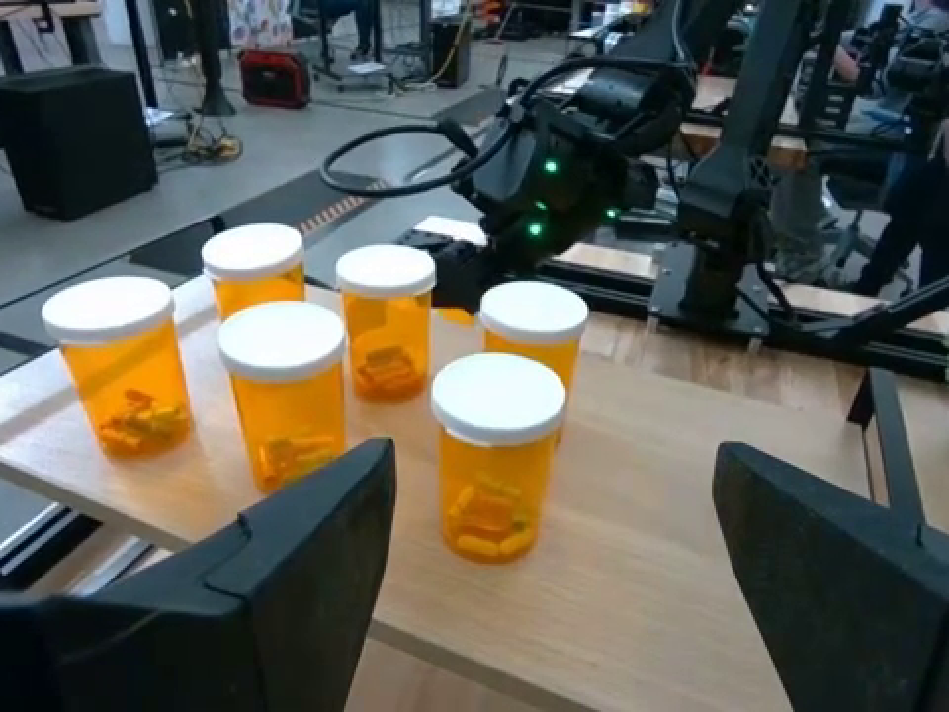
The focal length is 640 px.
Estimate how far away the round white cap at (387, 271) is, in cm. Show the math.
Real size ≈ 4.3 cm
Endpoints: (337, 271), (433, 271)
Apparent size = 433 - 337 = 96 px
Depth = focal length · real size / apparent size = 640 · 4.3 / 96 = 28.7 cm
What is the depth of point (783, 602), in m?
0.085
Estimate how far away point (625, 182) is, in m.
0.461
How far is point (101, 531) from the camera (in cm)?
41.8
